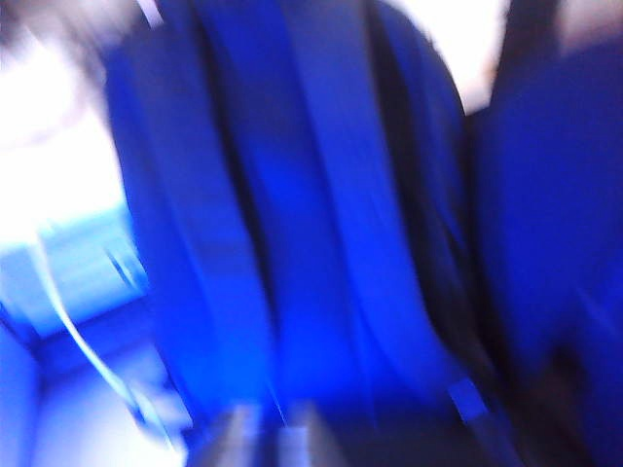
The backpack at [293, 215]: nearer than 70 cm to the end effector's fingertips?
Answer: Yes
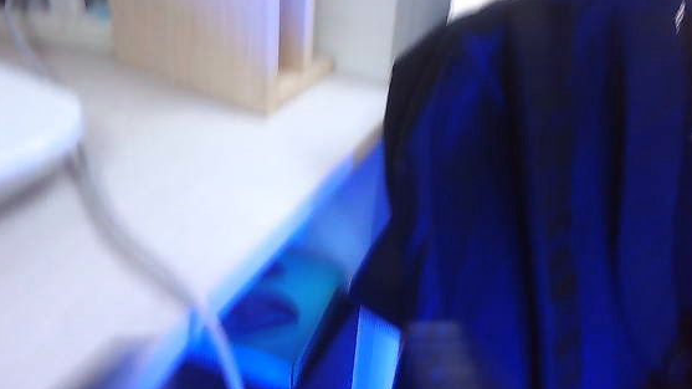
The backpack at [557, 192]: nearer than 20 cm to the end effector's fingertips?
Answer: No
